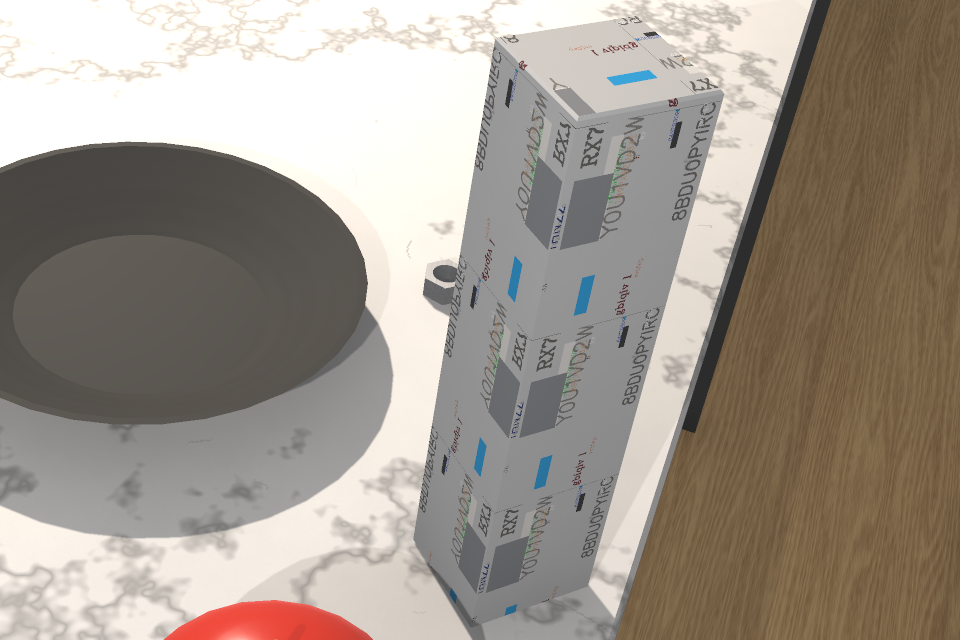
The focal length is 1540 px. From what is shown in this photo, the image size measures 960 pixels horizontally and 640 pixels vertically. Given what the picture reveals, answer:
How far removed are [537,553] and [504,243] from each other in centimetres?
11.1

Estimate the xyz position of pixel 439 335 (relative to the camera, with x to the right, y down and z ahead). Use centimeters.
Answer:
(-1.5, 0.6, 57.5)

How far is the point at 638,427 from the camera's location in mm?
551

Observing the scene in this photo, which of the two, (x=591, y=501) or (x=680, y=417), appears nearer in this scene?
(x=591, y=501)

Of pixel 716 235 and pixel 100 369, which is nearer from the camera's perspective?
pixel 100 369

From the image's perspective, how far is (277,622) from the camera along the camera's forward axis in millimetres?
371

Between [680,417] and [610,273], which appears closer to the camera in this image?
[610,273]

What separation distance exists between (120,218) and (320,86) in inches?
5.60

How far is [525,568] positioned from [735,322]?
4.041 ft

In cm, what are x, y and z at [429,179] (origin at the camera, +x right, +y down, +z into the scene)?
(-2.1, -6.0, 65.2)

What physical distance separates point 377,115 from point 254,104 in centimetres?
5.4

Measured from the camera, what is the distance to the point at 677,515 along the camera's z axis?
1.428 m

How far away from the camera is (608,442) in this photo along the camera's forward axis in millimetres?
443

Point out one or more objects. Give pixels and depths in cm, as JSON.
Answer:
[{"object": "nut", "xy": [440, 281], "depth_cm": 58.6}]

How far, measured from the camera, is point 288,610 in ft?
1.244

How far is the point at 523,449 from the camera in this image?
425mm

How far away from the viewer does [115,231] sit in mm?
588

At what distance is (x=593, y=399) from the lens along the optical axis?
426mm
